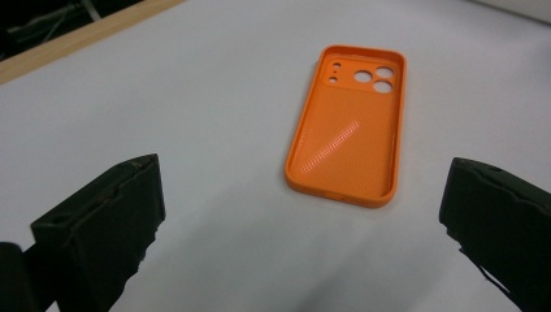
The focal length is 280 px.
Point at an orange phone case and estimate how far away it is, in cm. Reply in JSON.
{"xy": [341, 165], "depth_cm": 20.3}
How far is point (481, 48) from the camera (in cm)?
26.7
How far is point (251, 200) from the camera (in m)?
0.195
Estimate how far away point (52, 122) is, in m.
0.256
